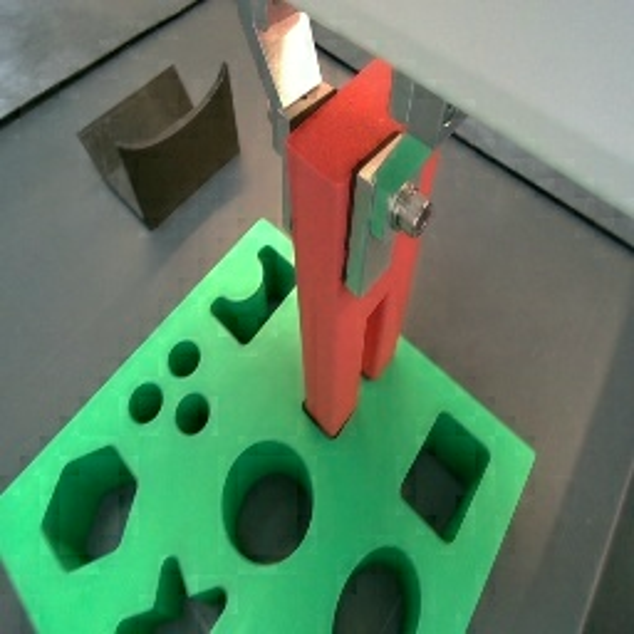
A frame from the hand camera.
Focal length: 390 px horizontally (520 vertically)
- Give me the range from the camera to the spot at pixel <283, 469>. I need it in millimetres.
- roughly 262 millimetres
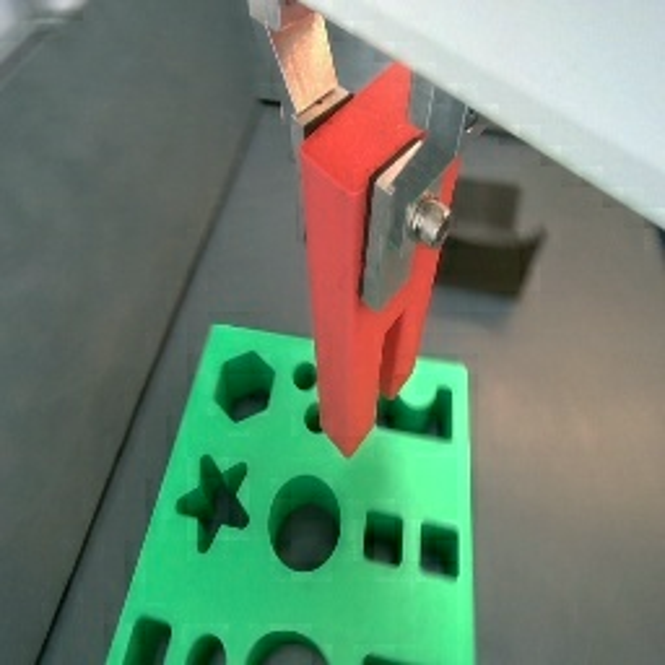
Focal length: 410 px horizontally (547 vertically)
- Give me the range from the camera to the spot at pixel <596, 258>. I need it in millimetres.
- roughly 464 millimetres
